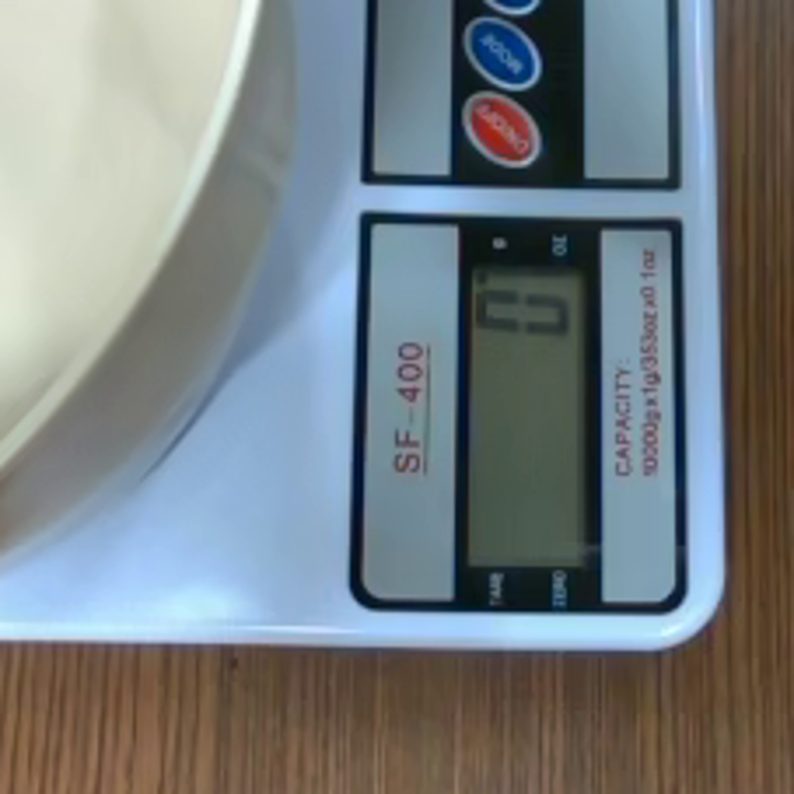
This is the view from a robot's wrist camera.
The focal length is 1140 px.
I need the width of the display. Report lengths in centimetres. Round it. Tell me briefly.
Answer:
The width of the display is 2cm.
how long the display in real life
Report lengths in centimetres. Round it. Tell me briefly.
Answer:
Physically, the display is about 5cm in length.
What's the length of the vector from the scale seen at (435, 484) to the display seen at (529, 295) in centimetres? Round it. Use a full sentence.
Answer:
The direct distance between the scale seen at (435, 484) and the display seen at (529, 295) works out to 4cm.
